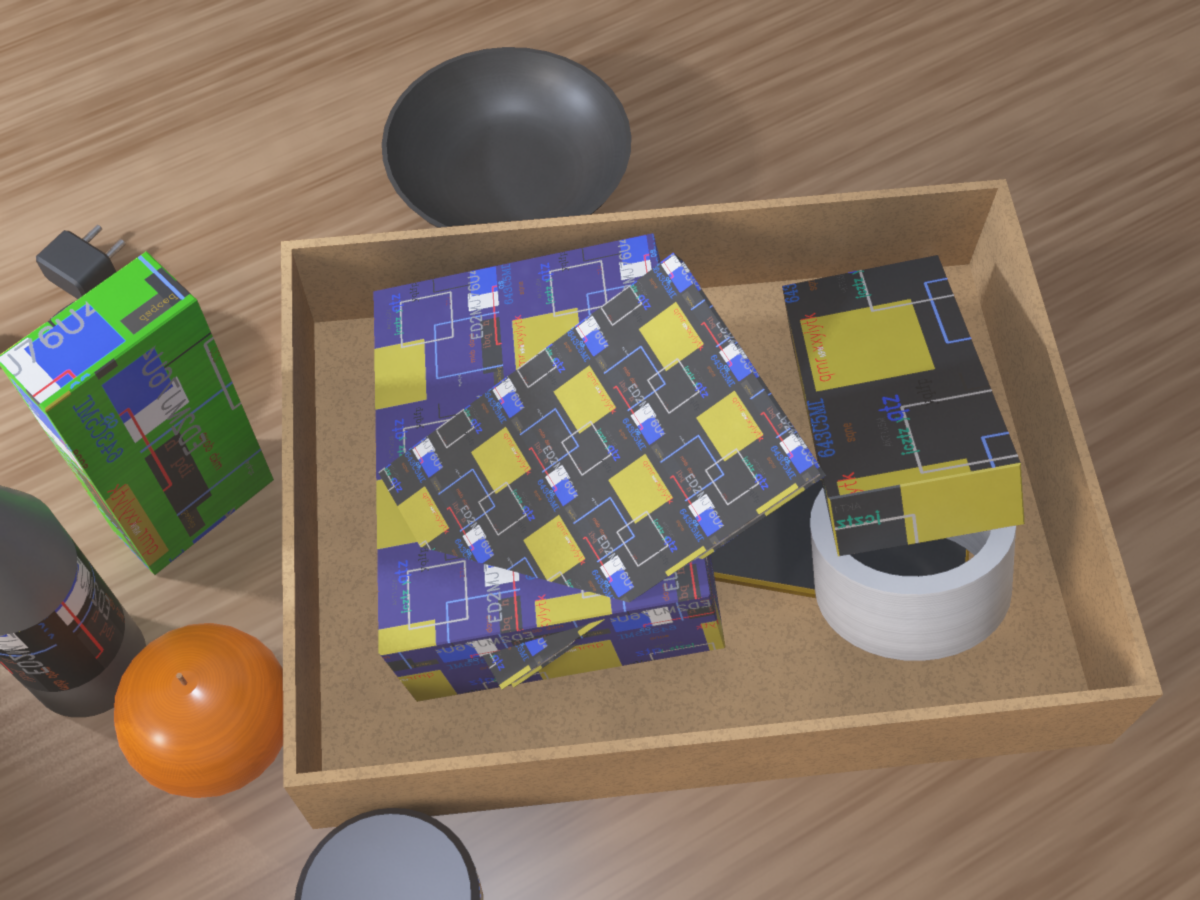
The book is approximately 164 millimeters in width.
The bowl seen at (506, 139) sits 912 millimeters from the camera.
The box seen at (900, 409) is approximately 88 millimeters in width.
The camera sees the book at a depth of 669 millimeters.
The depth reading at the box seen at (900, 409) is 708 millimeters.
